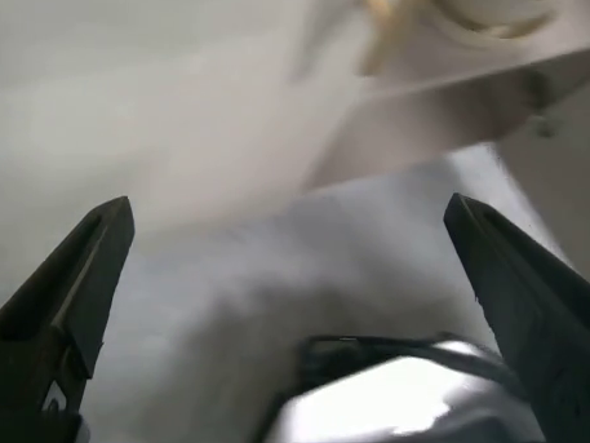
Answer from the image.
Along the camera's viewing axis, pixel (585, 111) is 58.0 cm out.
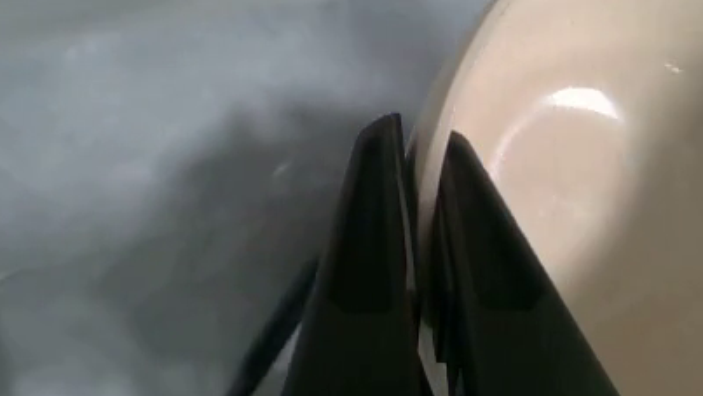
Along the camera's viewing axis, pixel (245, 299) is 69.4 cm out.
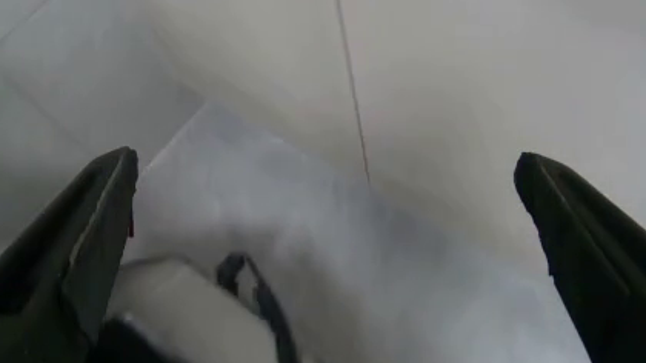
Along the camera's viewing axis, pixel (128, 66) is 80.7 cm out.
